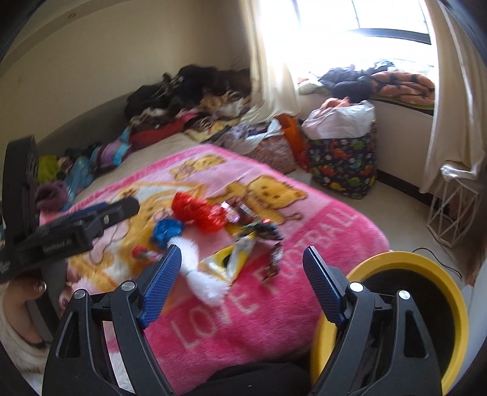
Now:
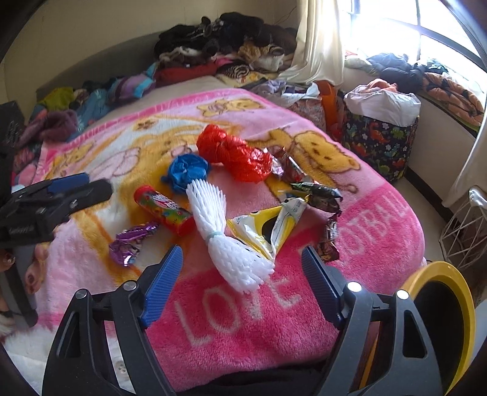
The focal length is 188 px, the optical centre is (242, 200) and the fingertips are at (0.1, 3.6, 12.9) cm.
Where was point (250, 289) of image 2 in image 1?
[219, 304]
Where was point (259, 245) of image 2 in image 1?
[220, 274]
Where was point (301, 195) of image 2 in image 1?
[248, 234]
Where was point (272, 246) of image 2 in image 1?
[230, 274]
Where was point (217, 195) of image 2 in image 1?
[190, 245]
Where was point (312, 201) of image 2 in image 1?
[260, 236]
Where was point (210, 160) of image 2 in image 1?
[183, 219]
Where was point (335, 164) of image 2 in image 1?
[282, 200]
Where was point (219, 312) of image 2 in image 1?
[201, 323]
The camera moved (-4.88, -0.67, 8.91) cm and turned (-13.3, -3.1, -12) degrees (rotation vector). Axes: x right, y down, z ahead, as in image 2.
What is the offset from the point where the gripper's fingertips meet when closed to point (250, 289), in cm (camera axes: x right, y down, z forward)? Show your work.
Match in image 1: (219, 304)
Lens distortion: too large to triangulate
Estimated depth ≈ 14.0 cm
Right of the camera ≈ 0.7 cm
Down from the camera ≈ 7.3 cm
From the fingertips = (right, down, depth) − fingertips = (0.7, 7.3, 14.0) − (0.1, 3.6, 12.9) = (0.6, 3.7, 1.1) cm
Is that point where the fingertips would close? no
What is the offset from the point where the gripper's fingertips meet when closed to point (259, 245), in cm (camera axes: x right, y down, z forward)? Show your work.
Match in image 1: (220, 274)
Lens distortion: too large to triangulate
Estimated depth ≈ 18.2 cm
Right of the camera ≈ 1.7 cm
Down from the camera ≈ 4.5 cm
From the fingertips = (right, down, depth) − fingertips = (1.7, 4.5, 18.2) − (0.1, 3.6, 12.9) = (1.6, 0.9, 5.3) cm
Is that point where the fingertips would close? no
